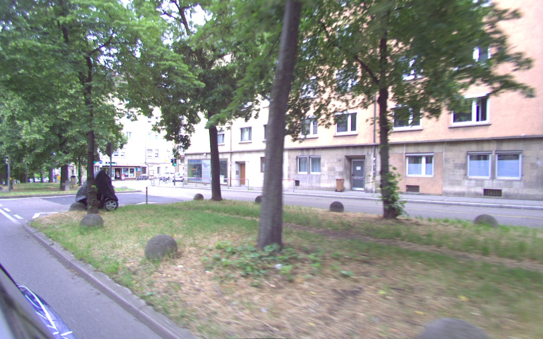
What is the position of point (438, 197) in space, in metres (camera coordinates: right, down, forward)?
(9.08, 1.48, 14.94)

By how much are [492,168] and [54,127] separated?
27.4m

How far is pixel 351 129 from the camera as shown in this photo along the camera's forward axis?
23.9m

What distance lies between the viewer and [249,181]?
1018 inches

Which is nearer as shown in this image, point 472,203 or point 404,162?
point 472,203

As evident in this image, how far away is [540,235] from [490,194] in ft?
34.5

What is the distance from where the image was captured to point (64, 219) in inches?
307

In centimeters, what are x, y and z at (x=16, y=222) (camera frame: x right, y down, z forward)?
(-761, 159, 855)

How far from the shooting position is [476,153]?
14.7m

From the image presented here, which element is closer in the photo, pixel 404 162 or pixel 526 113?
pixel 526 113

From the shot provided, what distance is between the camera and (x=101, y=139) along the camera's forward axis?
74.4 ft

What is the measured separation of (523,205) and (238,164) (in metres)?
20.7

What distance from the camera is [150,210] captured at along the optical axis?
31.6ft

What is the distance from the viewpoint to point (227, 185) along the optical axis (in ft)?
91.6

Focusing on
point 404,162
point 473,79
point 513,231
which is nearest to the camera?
point 473,79

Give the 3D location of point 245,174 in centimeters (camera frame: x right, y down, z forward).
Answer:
(-211, 58, 2706)

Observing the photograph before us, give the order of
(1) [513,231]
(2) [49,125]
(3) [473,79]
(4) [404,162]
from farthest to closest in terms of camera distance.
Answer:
(2) [49,125]
(4) [404,162]
(1) [513,231]
(3) [473,79]

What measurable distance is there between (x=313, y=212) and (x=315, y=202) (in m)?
4.73

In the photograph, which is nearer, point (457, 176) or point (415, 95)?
point (415, 95)

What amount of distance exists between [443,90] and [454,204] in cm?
914

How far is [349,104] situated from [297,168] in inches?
580

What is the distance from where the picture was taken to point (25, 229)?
7.33m

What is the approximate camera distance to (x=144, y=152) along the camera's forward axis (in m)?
54.9
